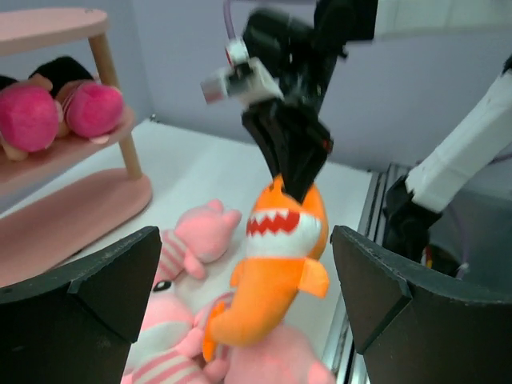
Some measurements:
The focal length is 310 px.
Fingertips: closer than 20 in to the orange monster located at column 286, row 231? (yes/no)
Yes.

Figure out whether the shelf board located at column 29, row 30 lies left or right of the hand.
Left.

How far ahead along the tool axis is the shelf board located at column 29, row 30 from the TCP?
Around 32.6 cm.

